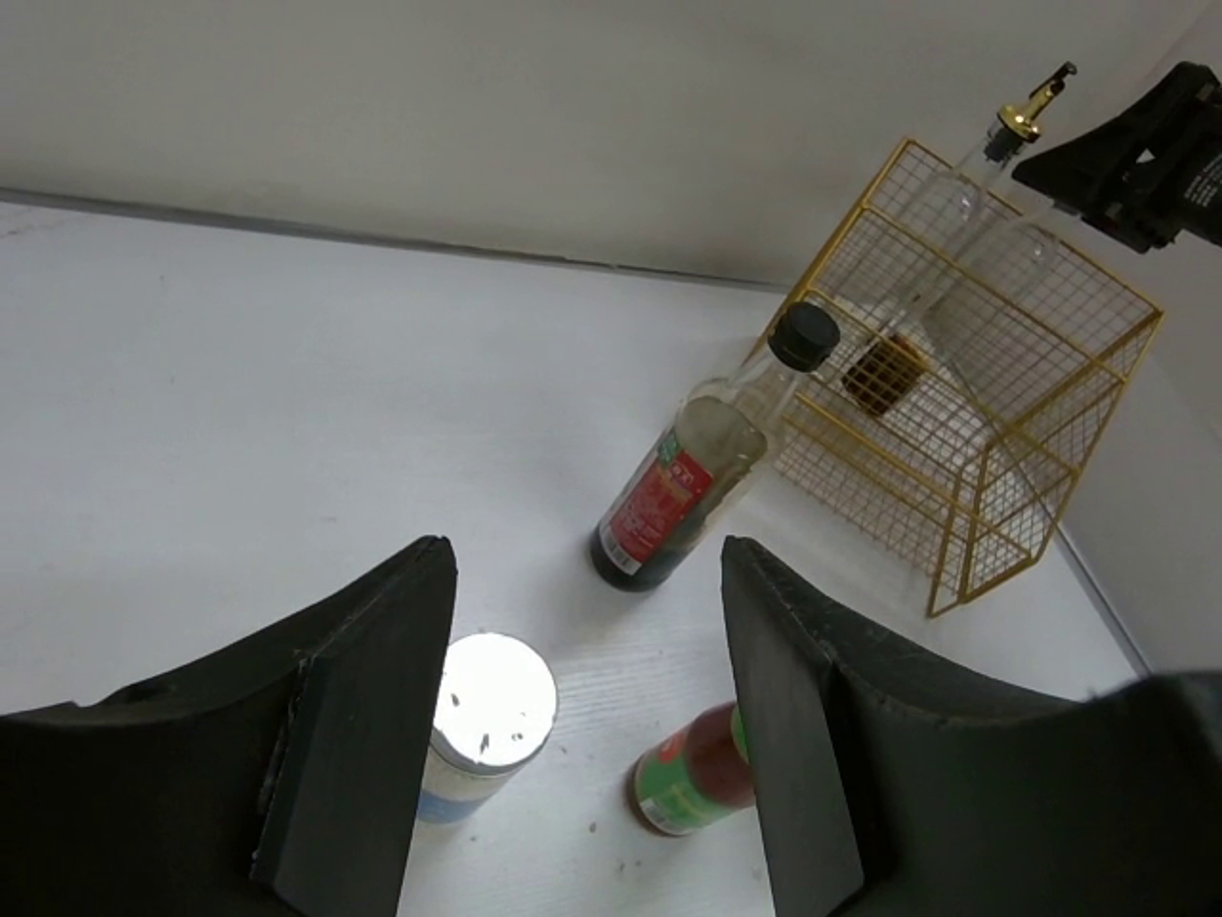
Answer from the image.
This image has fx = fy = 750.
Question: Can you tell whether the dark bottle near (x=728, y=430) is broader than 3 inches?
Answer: no

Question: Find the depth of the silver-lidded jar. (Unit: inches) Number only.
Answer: 11.9

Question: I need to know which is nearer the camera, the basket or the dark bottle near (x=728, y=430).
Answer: dark bottle

